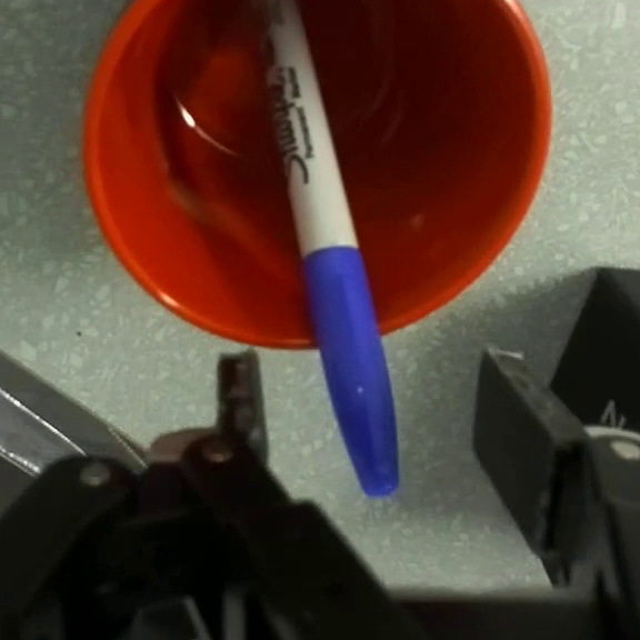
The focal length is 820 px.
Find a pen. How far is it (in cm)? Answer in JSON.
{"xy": [333, 269], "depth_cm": 16.9}
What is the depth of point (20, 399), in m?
0.397
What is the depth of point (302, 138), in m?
0.181
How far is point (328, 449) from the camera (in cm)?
30.9
